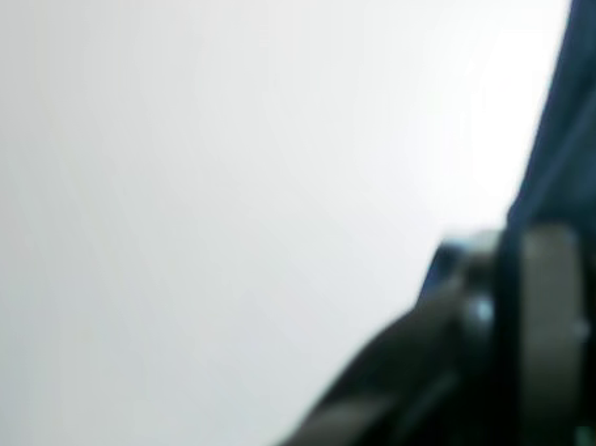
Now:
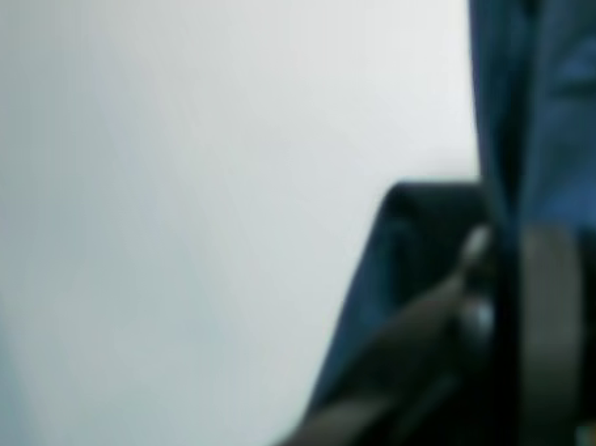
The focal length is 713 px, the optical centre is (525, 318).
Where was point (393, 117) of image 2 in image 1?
[165, 345]
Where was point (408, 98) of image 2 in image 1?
[181, 323]
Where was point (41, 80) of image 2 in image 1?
out of view
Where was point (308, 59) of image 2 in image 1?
[71, 293]
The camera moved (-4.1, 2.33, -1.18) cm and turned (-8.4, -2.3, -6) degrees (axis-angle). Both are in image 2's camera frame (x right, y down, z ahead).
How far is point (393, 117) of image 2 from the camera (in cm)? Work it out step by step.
In image 1: (165, 345)
Lens distortion: small
Without the rotation = (165, 345) rotated by (8.4, 2.3, 6) degrees = (202, 205)
Disparity in x = 202 - 393 = -191 px
Pixels from centre = 202 - 525 = -323 px
Depth = (focal length × move right - pixels from centre × move ahead) / disparity = (713 × (-4.1) - (-323) × (-1.18)) / (-191) = (-2923.3 - 381.14) / (-191) = -3304.44 / (-191) = 17.3 cm
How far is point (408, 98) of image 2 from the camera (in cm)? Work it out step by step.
In image 1: (181, 323)
Lens distortion: small
Without the rotation = (181, 323) rotated by (8.4, 2.3, 6) degrees = (218, 184)
Disparity in x = 218 - 408 = -190 px
Pixels from centre = 218 - 525 = -307 px
Depth = (focal length × move right - pixels from centre × move ahead) / disparity = (713 × (-4.1) - (-307) × (-1.18)) / (-190) = (-2923.3 - 362.26) / (-190) = -3285.56 / (-190) = 17.3 cm
